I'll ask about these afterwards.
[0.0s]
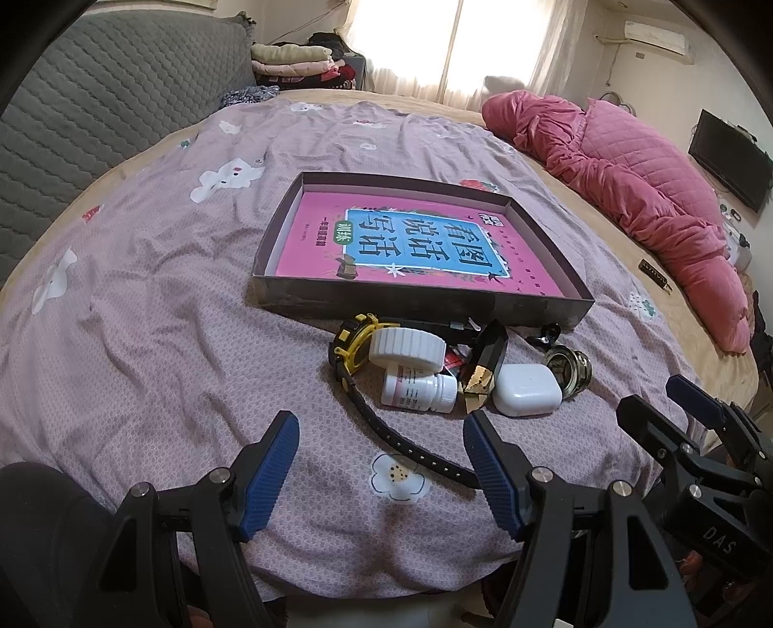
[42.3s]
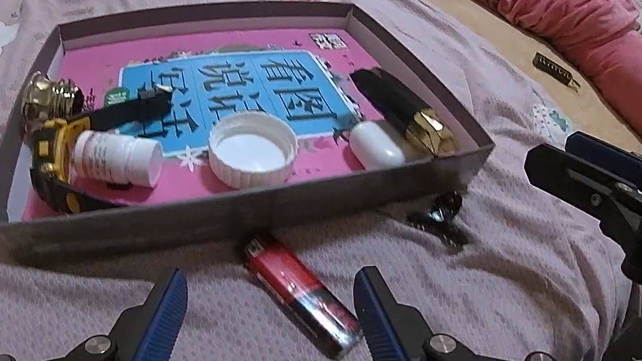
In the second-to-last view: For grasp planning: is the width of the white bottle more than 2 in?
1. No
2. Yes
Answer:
1.
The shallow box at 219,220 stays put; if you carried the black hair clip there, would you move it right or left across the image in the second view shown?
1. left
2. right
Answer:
1.
